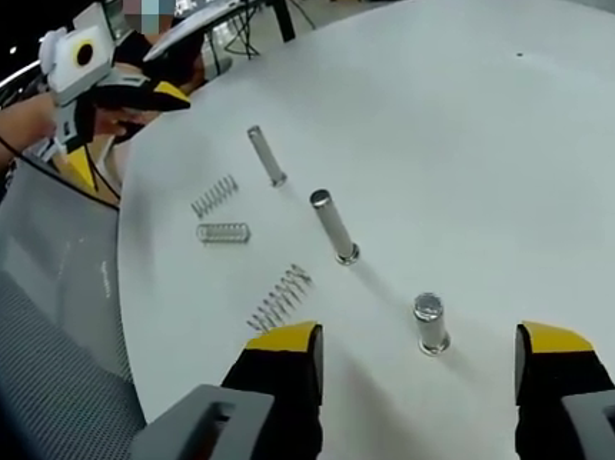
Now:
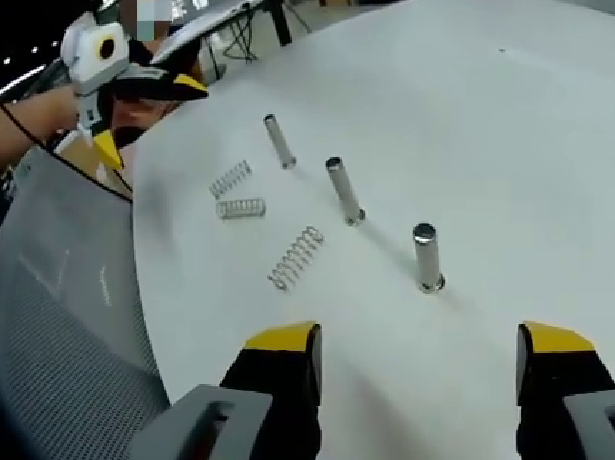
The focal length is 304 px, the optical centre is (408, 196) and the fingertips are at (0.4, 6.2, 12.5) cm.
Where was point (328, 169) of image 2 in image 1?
[313, 205]
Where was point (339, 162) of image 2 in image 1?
[327, 196]
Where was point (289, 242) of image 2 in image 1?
[273, 279]
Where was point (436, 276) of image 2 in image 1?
[439, 340]
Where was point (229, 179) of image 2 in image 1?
[213, 196]
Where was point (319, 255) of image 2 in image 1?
[306, 298]
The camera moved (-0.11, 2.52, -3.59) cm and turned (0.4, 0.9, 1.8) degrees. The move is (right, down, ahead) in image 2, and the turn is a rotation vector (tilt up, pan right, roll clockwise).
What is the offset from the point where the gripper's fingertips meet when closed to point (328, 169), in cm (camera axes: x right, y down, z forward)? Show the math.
Same point in image 1: (313, 205)
Lens distortion: small
Corrected for the turn = (313, 205) rotated by (-0.4, -0.9, -1.8) degrees = (308, 210)
Parallax in y = 210 − 169 = 41 px
Pixels from centre = 210 − 196 = 14 px
Depth = (focal length × move down − pixels from centre × move ahead) / parallax = (304 × 2.52 − 14 × (-3.59)) / 41 = (766.08 − (-50.26)) / 41 = 816.34 / 41 = 19.9 cm
Right of the camera ≈ -5.4 cm
Down from the camera ≈ -1.9 cm
From the fingertips = (right, down, depth) − fingertips = (-5.4, -1.9, 19.9) − (0.4, 6.2, 12.5) = (-5.8, -8.1, 7.4) cm
Between the fingers? no
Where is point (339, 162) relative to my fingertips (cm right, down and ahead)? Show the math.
Same point in image 1: (327, 196)
Lens distortion: small
Corrected for the turn = (327, 196) rotated by (-0.4, -0.9, -1.8) degrees = (322, 201)
Parallax in y = 201 − 162 = 39 px
Pixels from centre = 201 − 196 = 5 px
Depth = (focal length × move down − pixels from centre × move ahead) / parallax = (304 × 2.52 − 5 × (-3.59)) / 39 = (766.08 − (-17.95)) / 39 = 784.03 / 39 = 20.1 cm
Right of the camera = (x − centre x) × depth / focal length = (339 − 408) × 20.1 / 304 = -4.6 cm
Down from the camera = (y − centre y) × depth / focal length = (162 − 196) × 20.1 / 304 = -2.2 cm
From the fingertips = (right, down, depth) − fingertips = (-4.6, -2.2, 20.1) − (0.4, 6.2, 12.5) = (-5.0, -8.4, 7.6) cm
Between the fingers? no
